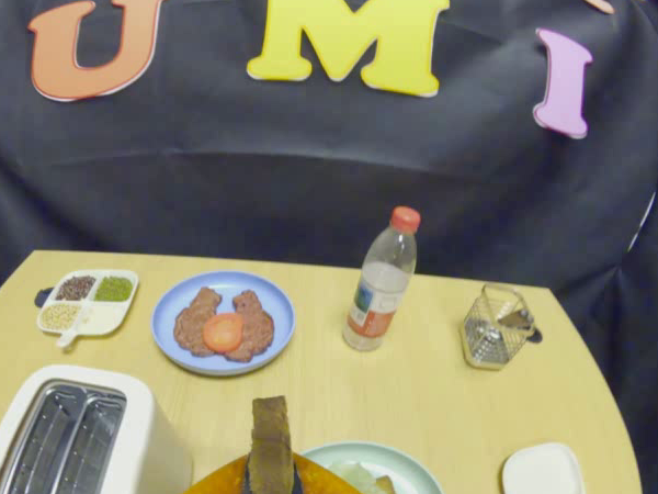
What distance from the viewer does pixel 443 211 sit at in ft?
2.515

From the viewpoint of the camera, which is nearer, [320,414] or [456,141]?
[320,414]

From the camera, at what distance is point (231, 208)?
2.335 feet

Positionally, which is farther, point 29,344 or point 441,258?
point 441,258

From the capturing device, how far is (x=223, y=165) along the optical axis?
66.5cm

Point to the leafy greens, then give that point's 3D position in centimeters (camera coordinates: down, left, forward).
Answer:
[362,478], at (26.9, -4.5, 29.1)

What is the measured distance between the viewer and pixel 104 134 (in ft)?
1.869

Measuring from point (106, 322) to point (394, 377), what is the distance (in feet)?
1.400

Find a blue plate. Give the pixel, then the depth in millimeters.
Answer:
(224, 323), 460 millimeters

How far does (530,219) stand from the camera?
0.789 meters

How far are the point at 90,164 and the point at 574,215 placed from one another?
114.4cm

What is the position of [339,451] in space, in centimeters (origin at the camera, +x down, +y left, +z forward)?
(24.6, -1.8, 31.7)

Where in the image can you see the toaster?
[76,469]

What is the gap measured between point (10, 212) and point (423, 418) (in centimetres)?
95.7

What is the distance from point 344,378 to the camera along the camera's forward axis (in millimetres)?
441

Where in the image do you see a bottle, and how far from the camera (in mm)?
[382,281], 425 mm

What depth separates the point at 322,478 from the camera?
0.335 ft

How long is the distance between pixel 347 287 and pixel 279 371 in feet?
0.797

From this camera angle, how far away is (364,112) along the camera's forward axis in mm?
642

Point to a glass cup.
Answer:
(496, 328)

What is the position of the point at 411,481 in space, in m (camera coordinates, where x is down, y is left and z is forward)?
(0.281, -0.102, 0.294)

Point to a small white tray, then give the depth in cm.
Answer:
[543, 486], 28.8 cm

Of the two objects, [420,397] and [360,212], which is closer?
[420,397]
